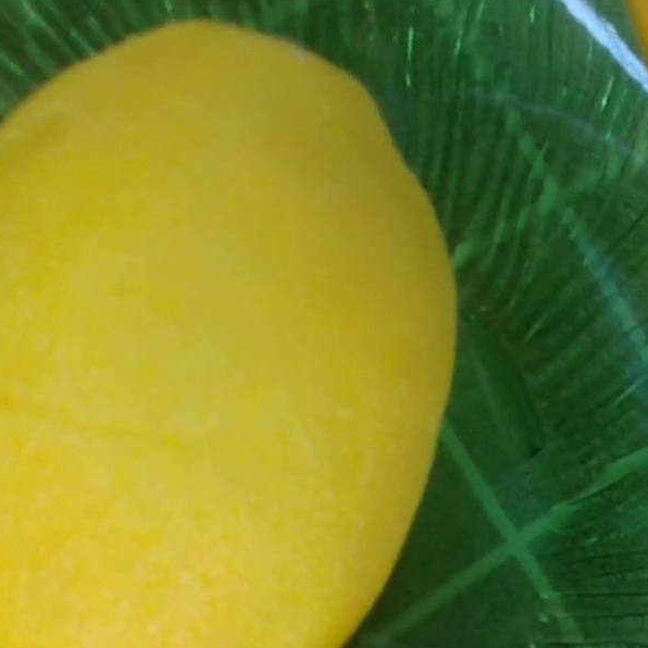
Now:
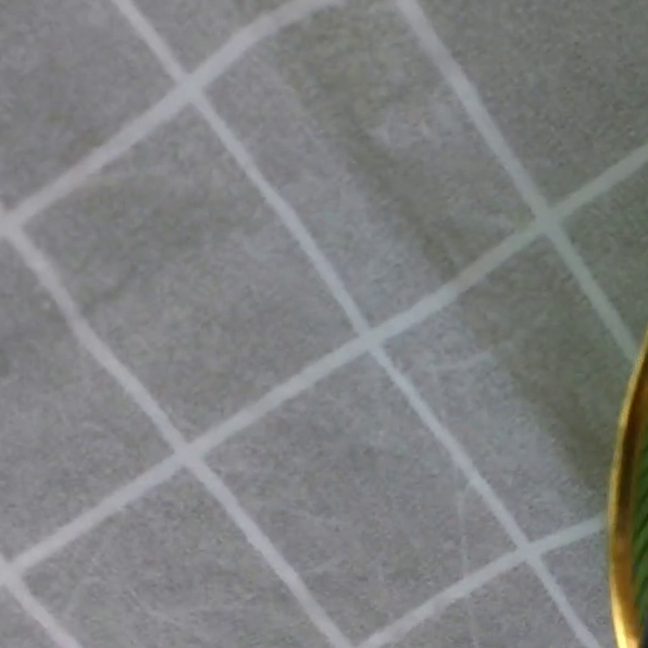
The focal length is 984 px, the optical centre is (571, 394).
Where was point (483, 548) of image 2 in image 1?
out of view
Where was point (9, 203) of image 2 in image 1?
out of view
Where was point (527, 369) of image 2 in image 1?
out of view
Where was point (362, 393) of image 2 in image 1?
out of view
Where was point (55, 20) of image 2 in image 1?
out of view
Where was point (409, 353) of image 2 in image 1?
out of view
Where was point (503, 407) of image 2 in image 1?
out of view
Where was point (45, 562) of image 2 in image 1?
out of view
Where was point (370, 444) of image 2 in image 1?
out of view
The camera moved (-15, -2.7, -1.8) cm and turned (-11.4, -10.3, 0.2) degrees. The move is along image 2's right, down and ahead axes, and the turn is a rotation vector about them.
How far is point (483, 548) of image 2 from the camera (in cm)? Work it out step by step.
Match in image 1: out of view, so can't triangulate
Depth by eye ≈ 18.8 cm
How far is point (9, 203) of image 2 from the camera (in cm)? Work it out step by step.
Match in image 1: out of view, so can't triangulate
Depth by eye ≈ 16.9 cm
